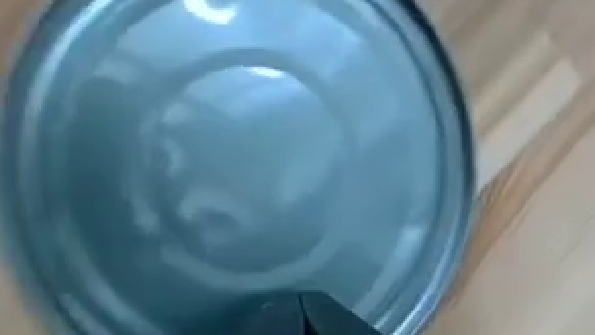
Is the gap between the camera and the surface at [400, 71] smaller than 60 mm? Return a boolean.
False
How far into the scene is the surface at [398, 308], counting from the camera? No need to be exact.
Around 132 mm.
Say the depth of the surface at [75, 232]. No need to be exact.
About 117 mm from the camera.
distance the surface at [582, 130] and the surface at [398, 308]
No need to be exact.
Somewhere around 76 mm.
